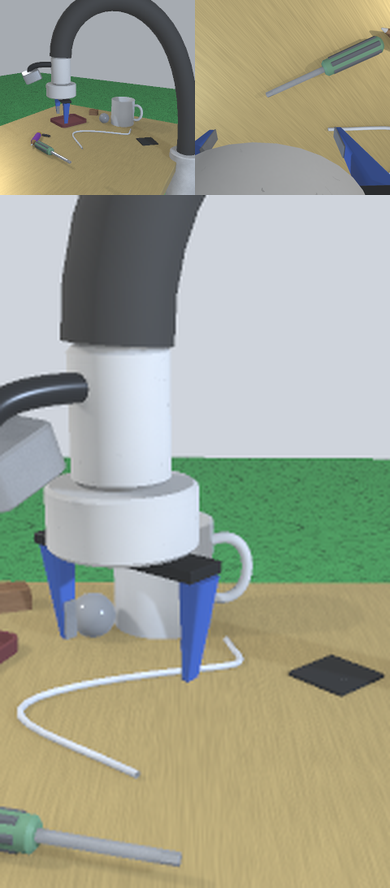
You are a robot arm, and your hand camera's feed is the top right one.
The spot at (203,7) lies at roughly 198 mm from the camera.
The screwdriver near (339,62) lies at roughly 202 mm from the camera.
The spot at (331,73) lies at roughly 210 mm from the camera.
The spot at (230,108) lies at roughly 248 mm from the camera.
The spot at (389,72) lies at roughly 232 mm from the camera.
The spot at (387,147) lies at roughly 280 mm from the camera.
